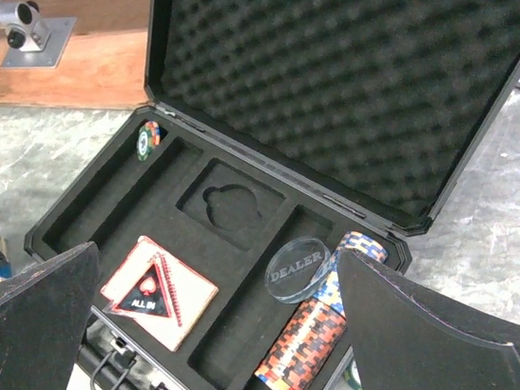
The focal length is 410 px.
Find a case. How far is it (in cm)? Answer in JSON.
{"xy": [329, 82], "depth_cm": 36.3}
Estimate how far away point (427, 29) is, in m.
0.30
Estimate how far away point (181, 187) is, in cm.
42.1
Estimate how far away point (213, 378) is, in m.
0.35
